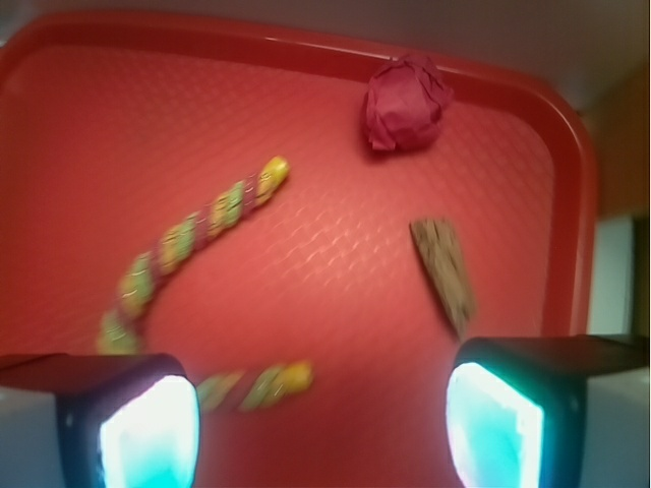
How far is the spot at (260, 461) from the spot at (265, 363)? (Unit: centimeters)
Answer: 5.2 cm
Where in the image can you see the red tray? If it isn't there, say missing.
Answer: (153, 101)
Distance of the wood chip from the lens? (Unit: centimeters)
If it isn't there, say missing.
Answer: 17.6 cm
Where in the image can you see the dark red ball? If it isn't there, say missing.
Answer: (408, 103)
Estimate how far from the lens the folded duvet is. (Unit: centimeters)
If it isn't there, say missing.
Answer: missing
